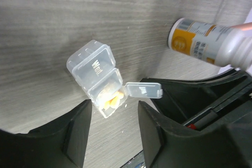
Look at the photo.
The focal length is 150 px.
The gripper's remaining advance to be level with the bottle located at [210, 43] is 7.5 centimeters.
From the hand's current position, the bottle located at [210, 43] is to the right.
